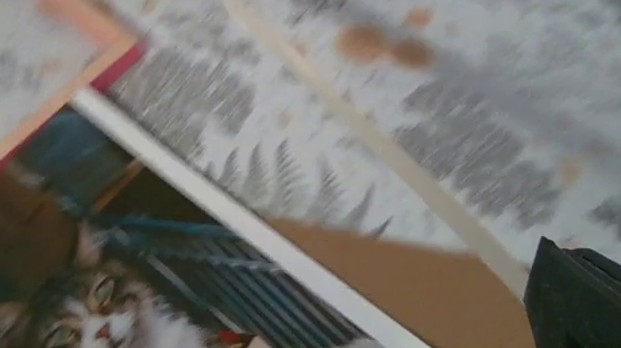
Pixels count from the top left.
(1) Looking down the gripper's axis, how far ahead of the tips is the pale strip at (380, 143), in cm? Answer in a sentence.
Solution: The forward distance from the fingertips along the approach axis to the pale strip at (380, 143) is 30.4 cm.
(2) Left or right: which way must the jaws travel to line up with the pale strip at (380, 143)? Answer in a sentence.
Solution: Relative to the end effector, the pale strip at (380, 143) falls on the right.
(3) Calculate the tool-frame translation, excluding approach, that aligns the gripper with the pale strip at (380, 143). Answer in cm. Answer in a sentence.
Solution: To line the gripper up with the pale strip at (380, 143) in its own frame, it should move 9.2 cm right and 14.5 cm down.
